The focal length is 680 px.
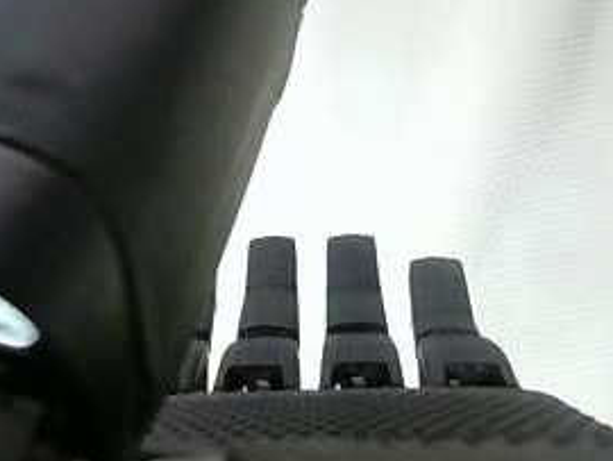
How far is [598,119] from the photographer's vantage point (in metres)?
0.38

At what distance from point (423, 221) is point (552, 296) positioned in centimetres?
7.9

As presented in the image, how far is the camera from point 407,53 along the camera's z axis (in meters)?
0.40

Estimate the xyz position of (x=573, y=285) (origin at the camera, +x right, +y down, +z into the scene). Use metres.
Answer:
(0.143, 0.029, 0.388)

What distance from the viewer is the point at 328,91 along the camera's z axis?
41.6 cm

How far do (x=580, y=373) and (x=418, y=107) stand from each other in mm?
170

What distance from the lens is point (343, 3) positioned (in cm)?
40.5

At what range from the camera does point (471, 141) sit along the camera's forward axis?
1.275 feet

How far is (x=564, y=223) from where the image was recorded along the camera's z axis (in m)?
0.39

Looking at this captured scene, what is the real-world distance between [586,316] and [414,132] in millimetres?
136

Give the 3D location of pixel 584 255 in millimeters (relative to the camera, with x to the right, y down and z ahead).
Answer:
(149, 13, 387)

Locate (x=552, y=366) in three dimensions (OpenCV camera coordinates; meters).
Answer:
(0.134, 0.074, 0.394)

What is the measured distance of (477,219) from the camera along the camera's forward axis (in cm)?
39.1

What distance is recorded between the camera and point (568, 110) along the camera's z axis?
0.38m

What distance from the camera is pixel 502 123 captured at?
384 millimetres
